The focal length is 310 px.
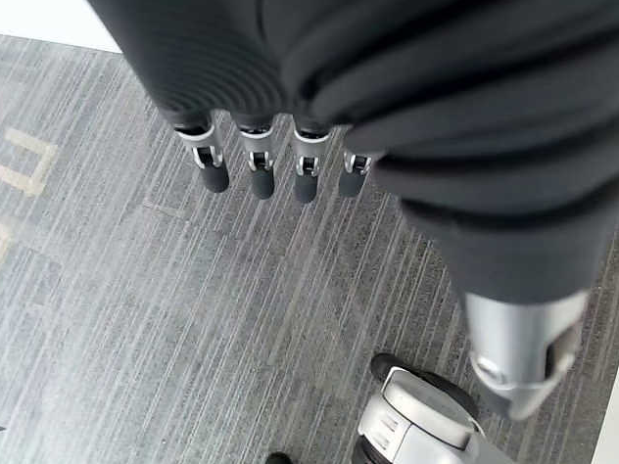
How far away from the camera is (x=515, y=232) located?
0.269 ft

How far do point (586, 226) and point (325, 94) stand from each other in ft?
0.238

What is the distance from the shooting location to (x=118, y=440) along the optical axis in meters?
0.657

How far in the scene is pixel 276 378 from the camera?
24.65 inches

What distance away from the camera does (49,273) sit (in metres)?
0.791

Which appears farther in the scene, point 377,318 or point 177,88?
point 377,318

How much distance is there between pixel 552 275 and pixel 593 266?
0.041 feet

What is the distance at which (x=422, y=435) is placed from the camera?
0.551 feet

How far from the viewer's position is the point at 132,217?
778 millimetres

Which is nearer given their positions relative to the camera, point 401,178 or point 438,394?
point 401,178

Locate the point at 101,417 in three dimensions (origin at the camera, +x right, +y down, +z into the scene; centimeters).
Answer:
(-47.1, 42.2, 67.7)

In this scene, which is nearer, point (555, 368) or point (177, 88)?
point (177, 88)

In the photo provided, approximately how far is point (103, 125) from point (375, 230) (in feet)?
2.593

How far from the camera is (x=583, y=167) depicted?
0.220 ft

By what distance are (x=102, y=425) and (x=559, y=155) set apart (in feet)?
3.016

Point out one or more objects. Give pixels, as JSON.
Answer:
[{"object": "grey striped floor", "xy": [143, 321]}]

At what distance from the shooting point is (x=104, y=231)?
2.577 ft

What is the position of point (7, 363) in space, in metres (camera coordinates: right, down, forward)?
(-0.764, 0.334, 0.759)
